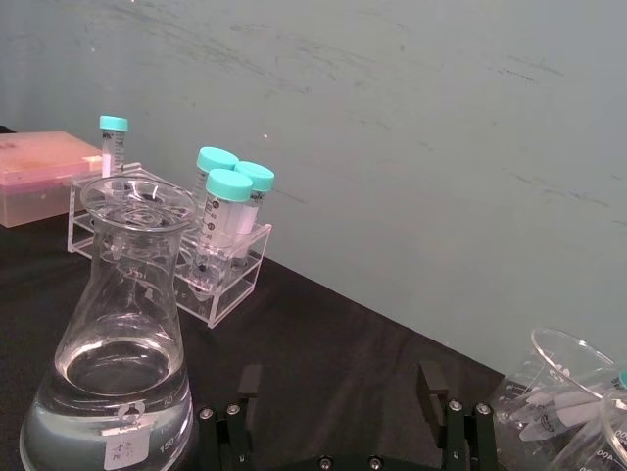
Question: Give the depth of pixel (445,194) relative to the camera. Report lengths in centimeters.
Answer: 63.3 centimeters.

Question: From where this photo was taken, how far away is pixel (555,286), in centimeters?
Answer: 62.5 centimeters.

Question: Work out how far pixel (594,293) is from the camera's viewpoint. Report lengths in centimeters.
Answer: 61.0 centimeters.

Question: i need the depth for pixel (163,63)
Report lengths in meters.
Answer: 0.723 meters.

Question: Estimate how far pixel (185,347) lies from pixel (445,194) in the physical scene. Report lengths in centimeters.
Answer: 48.5 centimeters.

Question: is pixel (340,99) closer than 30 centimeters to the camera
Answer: No.

